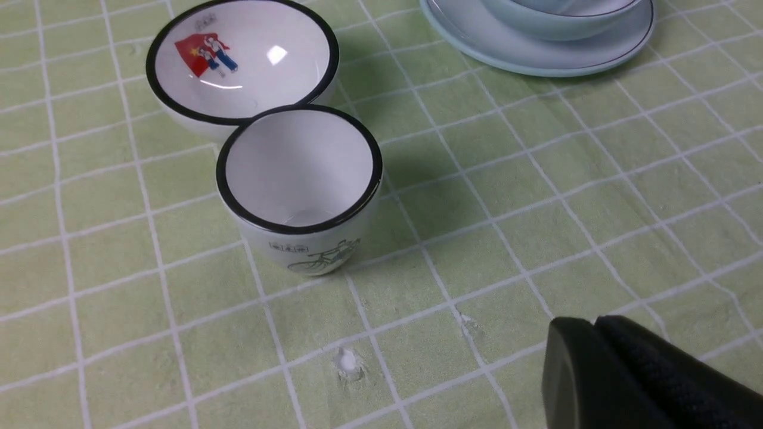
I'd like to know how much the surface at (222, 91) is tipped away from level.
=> About 18°
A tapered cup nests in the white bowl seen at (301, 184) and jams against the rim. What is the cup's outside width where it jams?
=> About 6.8 centimetres
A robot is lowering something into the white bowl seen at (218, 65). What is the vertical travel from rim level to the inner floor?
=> About 4.1 centimetres
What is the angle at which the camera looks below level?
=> About 58°
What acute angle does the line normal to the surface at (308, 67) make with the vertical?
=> About 56°
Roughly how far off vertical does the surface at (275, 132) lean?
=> About 20°
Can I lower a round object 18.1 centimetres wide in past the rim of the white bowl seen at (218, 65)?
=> No
